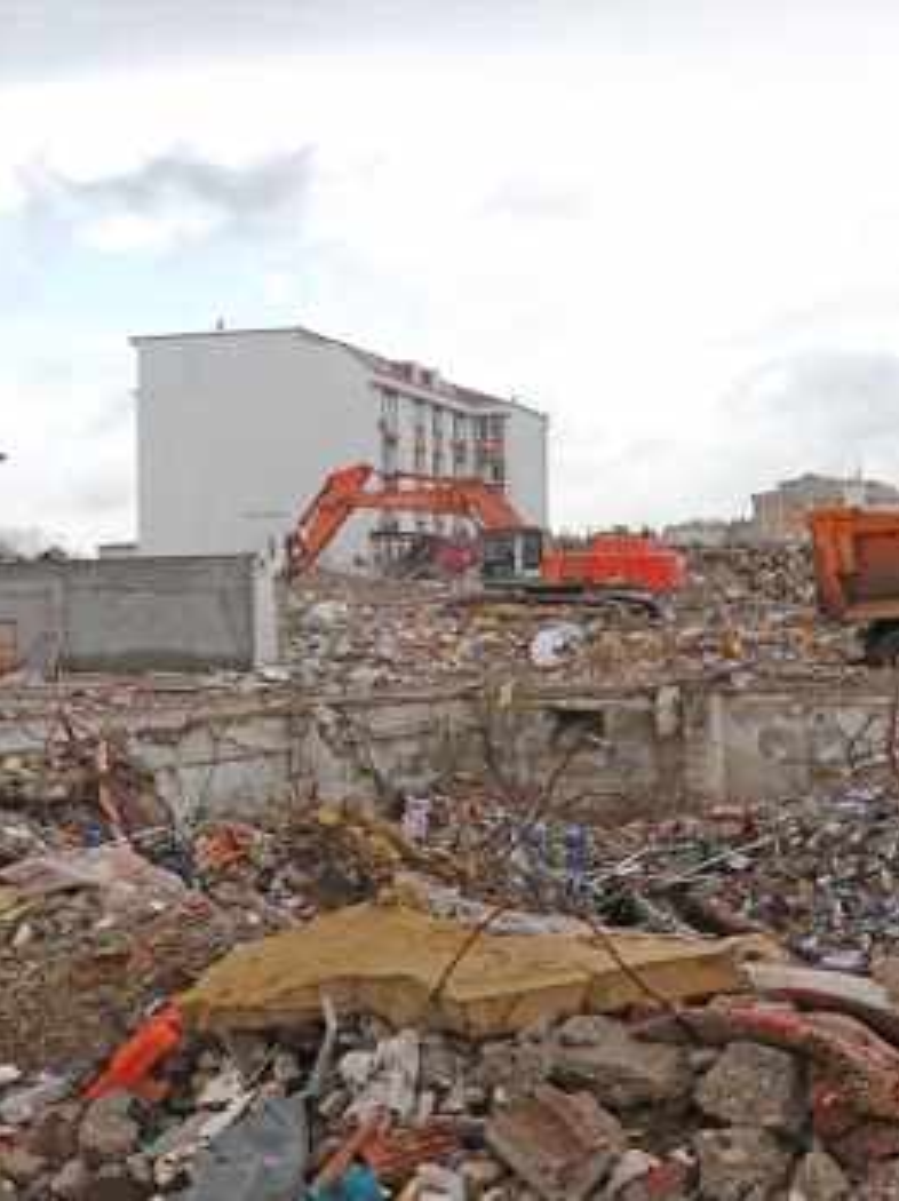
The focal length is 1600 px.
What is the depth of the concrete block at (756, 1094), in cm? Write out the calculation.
Edge pixels: (693, 1090), (805, 1090)
Physical size ≈ 30.9 cm
Size in pixels = 805 − 693 = 112 px
Depth = focal length × physical size ÷ size in pixels = 1600 × 30.9 ÷ 112 = 441.4 cm
